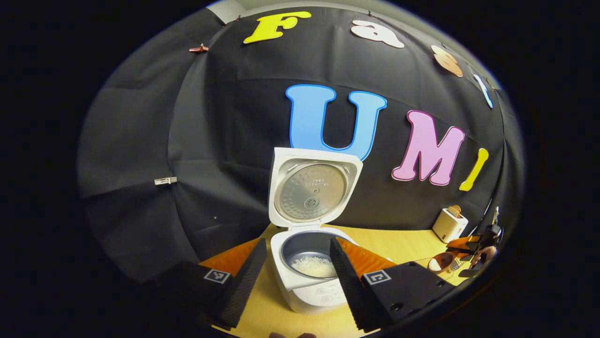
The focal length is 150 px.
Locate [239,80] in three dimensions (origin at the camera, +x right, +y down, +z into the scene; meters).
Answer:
(-0.214, -0.373, 0.411)

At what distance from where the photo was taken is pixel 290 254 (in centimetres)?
36.5

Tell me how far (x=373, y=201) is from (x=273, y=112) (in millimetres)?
516

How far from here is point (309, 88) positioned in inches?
15.42

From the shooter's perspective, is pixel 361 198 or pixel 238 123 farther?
pixel 361 198

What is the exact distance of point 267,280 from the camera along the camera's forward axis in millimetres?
312

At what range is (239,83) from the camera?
0.417 meters

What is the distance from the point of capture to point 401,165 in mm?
433

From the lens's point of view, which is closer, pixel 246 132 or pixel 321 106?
pixel 321 106

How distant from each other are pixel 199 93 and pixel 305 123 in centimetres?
46.3

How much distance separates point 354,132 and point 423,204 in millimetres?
497

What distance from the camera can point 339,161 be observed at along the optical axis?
0.330 metres

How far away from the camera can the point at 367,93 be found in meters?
0.363

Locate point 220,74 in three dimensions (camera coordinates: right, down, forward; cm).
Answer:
(-30.8, -43.1, 40.4)

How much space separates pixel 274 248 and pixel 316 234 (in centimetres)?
13.0

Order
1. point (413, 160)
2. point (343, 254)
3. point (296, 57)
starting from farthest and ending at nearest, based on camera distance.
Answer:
point (413, 160) → point (296, 57) → point (343, 254)

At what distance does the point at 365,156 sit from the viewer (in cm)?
44.5

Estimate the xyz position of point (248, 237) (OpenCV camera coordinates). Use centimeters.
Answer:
(-27.3, 39.6, 70.9)

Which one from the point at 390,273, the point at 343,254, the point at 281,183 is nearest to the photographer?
the point at 390,273

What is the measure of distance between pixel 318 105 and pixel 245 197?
51.1 centimetres

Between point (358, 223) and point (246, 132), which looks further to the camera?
point (358, 223)

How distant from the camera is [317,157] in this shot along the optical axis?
12.14 inches

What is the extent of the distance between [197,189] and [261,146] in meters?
0.339
